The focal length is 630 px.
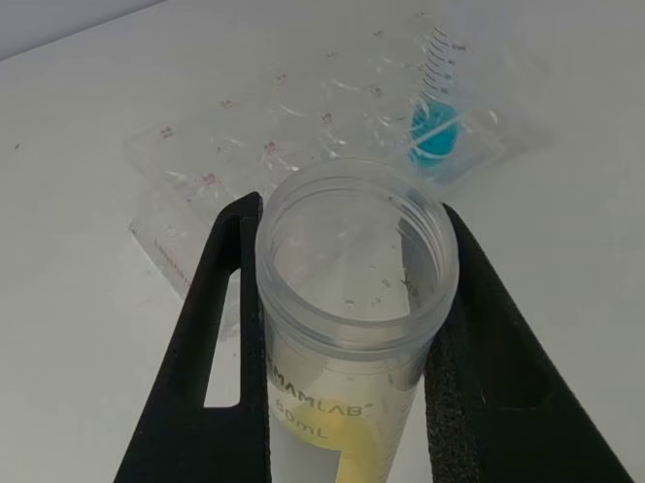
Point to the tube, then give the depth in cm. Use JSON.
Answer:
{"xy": [345, 434], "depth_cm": 11.3}

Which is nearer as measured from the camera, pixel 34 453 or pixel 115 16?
pixel 34 453

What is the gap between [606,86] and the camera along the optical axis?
19.84 inches

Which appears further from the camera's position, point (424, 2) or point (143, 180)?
point (424, 2)

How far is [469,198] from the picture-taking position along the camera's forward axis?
41.5 cm

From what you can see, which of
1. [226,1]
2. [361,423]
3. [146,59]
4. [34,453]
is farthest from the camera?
[226,1]

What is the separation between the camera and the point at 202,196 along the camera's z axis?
0.38m

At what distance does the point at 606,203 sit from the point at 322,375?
15.09 inches

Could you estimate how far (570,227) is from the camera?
413mm

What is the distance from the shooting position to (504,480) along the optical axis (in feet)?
0.23

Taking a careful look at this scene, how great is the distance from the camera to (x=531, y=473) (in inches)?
2.77

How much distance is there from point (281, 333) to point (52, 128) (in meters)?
0.35

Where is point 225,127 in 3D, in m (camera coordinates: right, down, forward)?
(-0.065, -0.076, 0.415)

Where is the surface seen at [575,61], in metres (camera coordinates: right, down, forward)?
(0.203, -0.145, 0.517)

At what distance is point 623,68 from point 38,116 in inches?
17.73

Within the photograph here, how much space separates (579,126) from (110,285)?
1.149 ft

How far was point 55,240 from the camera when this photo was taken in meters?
0.35

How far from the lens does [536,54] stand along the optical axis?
1.690 ft
